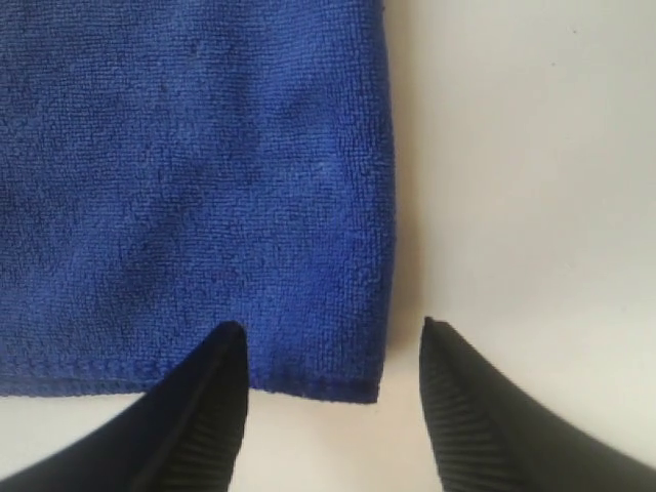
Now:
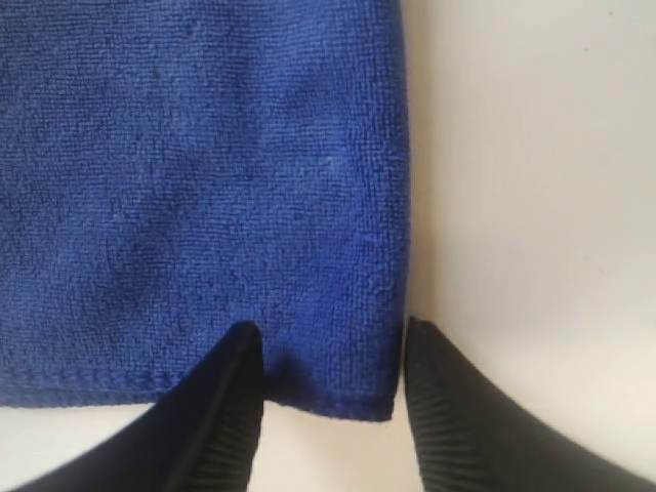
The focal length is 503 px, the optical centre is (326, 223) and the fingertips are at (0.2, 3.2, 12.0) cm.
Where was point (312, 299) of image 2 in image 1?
[303, 293]
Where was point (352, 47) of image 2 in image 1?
[340, 64]
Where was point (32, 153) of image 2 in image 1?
[50, 161]
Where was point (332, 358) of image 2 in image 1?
[324, 344]
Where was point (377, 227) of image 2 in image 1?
[365, 225]
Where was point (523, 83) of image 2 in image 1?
[496, 93]
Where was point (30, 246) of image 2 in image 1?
[48, 246]
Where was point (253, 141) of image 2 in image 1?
[252, 149]
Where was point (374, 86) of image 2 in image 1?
[361, 99]
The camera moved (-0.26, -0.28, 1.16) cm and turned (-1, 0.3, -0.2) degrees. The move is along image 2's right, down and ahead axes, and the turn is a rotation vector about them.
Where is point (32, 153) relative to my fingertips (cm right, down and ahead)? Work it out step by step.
Match in image 1: (50, 161)
Lens distortion: small
Corrected for the turn = (50, 161) rotated by (1, -0.3, 0.2) degrees = (46, 151)
Shift in x = 46 − 32 = 14 px
Pixels from centre = 46 − 326 = -280 px
Depth = (focal length × move right − pixels from centre × move ahead) / shift = (503 × (-0.26) − (-280) × 1.16) / 14 = (-130.78 − (-324.8)) / 14 = 194.02 / 14 = 13.9 cm
Right of the camera = (x − centre x) × depth / focal length = (32 − 326) × 13.9 / 503 = -8.1 cm
Down from the camera = (y − centre y) × depth / focal length = (153 − 223) × 13.9 / 503 = -1.9 cm
From the fingertips = (right, down, depth) − fingertips = (-8.1, -1.9, 13.9) − (0.2, 3.2, 12.0) = (-8.3, -5.1, 1.9) cm
Would closing now pinch that exact spot? no
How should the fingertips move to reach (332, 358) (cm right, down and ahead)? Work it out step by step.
Match in image 1: (324, 344)
Lens distortion: small
Corrected for the turn = (324, 344) rotated by (1, -0.3, 0.2) degrees = (321, 335)
Shift in y = 335 − 358 = -23 px
Pixels from centre = 335 − 223 = 112 px
Depth = (focal length × move down − pixels from centre × move ahead) / shift = (503 × (-0.28) − 112 × 1.16) / (-23) = (-140.84 − 129.92) / (-23) = -270.76 / (-23) = 11.8 cm
Right of the camera = (x − centre x) × depth / focal length = (332 − 326) × 11.8 / 503 = 0.1 cm
Down from the camera = (y − centre y) × depth / focal length = (358 − 223) × 11.8 / 503 = 3.2 cm
From the fingertips = (right, down, depth) − fingertips = (0.1, 3.2, 11.8) − (0.2, 3.2, 12.0) = (-0.1, 0.0, -0.2) cm
Would closing now pinch that exact spot? yes
